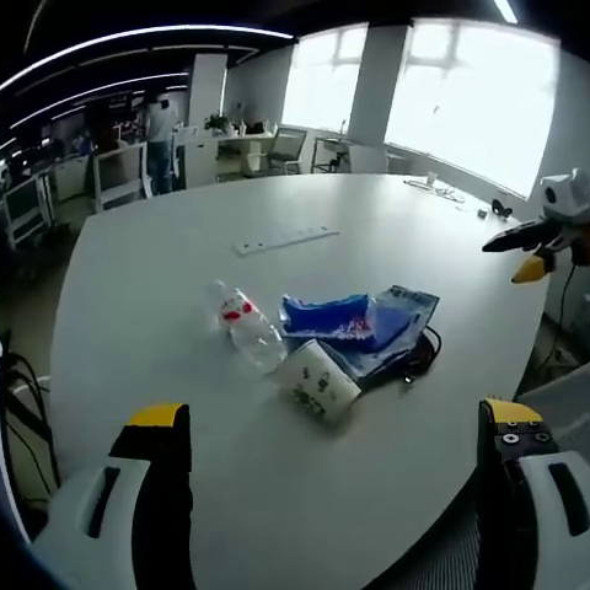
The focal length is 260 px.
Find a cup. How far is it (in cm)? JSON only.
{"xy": [309, 375], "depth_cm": 26.8}
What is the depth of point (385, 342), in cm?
36.3
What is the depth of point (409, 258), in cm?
64.6
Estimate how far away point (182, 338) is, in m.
0.34
